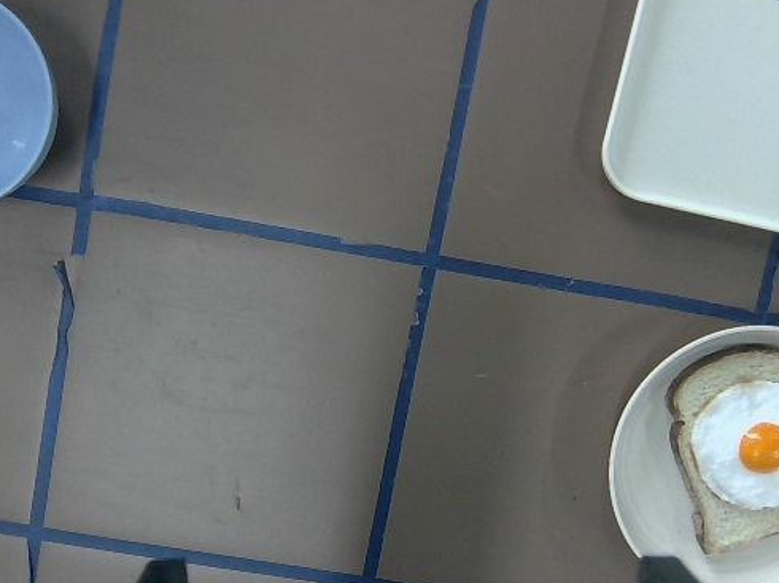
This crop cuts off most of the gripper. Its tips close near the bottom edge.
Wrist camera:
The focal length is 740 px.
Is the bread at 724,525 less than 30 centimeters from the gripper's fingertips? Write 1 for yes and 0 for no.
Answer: 0
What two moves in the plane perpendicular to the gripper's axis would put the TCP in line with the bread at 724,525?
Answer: right 24.8 centimeters and down 12.8 centimeters
